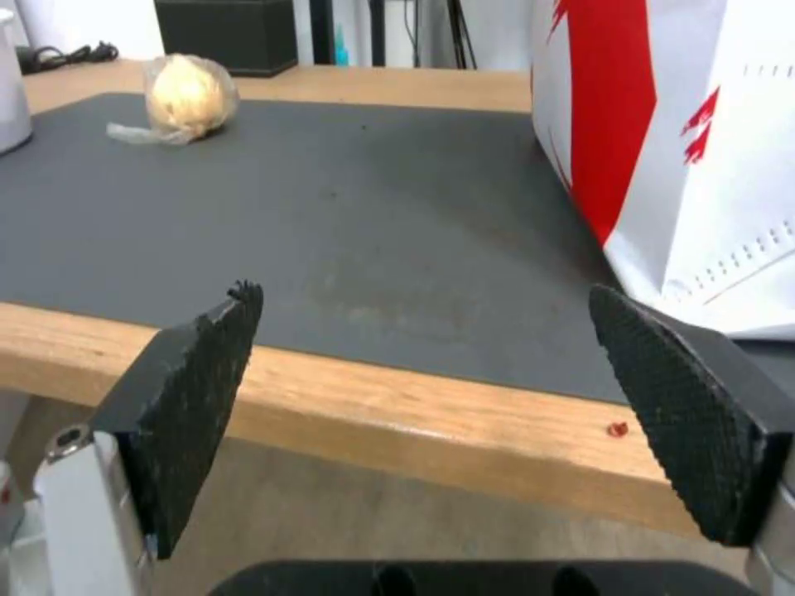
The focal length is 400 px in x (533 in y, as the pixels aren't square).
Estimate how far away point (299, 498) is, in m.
1.080
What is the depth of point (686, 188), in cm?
19.0
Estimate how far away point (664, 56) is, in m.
0.181
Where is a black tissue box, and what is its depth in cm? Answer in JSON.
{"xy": [247, 36], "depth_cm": 67.3}
